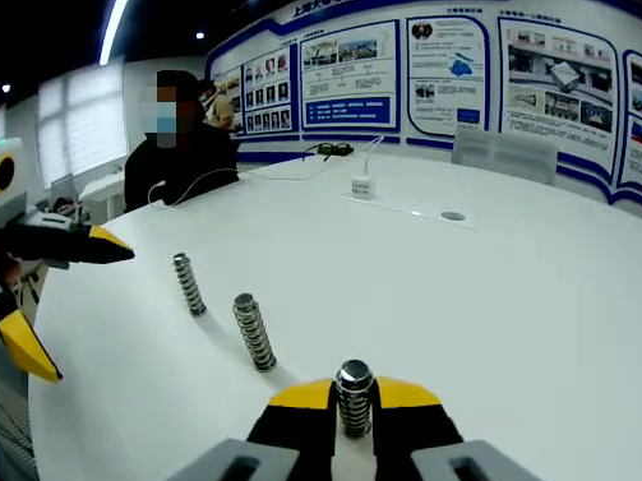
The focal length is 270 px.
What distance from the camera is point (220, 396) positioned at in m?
0.145

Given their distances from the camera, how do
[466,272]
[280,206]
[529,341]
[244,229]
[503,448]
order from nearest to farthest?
[503,448] < [529,341] < [466,272] < [244,229] < [280,206]

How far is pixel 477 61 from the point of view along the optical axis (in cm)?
141.1

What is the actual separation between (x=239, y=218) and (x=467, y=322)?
14.98 inches

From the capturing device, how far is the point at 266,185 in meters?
0.649

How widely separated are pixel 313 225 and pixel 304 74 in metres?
2.803

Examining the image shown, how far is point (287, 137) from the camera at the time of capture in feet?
10.087

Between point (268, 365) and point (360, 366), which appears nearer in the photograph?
point (360, 366)

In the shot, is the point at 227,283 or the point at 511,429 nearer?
the point at 511,429

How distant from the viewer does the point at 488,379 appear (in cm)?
13.3

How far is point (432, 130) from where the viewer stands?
192.3 centimetres

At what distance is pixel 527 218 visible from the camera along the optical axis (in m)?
0.382

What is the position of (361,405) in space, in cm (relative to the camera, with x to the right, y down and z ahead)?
(1.6, 7.2, 10.0)

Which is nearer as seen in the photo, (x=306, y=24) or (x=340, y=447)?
(x=340, y=447)

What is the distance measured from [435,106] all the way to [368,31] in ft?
3.228

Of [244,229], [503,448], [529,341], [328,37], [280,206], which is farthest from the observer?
[328,37]

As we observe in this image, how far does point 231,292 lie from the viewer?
0.250 m

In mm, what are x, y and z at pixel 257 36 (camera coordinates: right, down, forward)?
(-949, -2708, 2741)

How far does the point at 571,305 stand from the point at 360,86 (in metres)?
2.511

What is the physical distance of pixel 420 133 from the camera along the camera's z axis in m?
2.002

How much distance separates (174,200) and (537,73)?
86.85 inches

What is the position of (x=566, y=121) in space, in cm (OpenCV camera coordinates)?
(165.3, -87.8, 113.3)

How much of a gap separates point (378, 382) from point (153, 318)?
0.736ft
